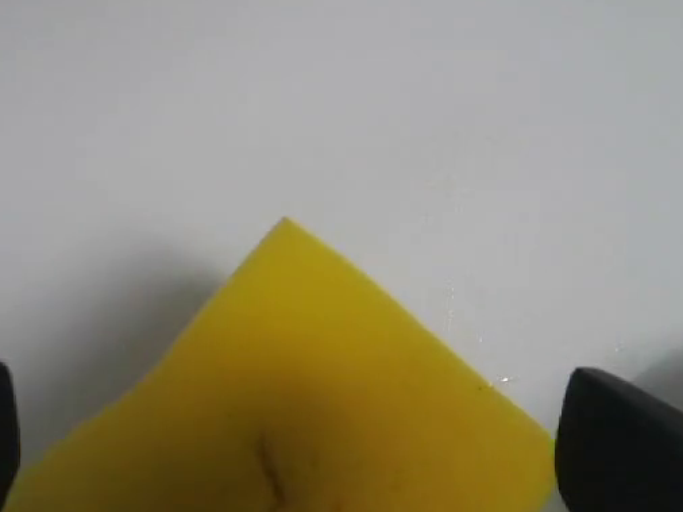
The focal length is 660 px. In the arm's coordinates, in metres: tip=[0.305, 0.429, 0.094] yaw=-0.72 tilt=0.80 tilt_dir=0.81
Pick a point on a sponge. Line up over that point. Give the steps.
Sponge: at (294, 410)
Where the gripper would land: (273, 477)
Error right in the image: about 0.005 m
Error up in the image: about 0.016 m
Image right, in the arm's axes = (cos(yaw), sin(yaw)) = (cos(-0.72), sin(-0.72)) = (0.752, -0.659)
Image up, in the arm's axes = (-sin(yaw), cos(yaw)) = (0.659, 0.752)
Move = error right * image right + error up * image up = 0.005 * (0.752, -0.659) + 0.016 * (0.659, 0.752) = (0.014, 0.009) m
Goal = tip + move = (0.305, 0.429) + (0.014, 0.009) = (0.319, 0.438) m
Length of the move = sqrt(0.014^2 + 0.009^2) = 0.017 m
Already lined up (within 0.02 m)? 0.017 < 0.02, so yes
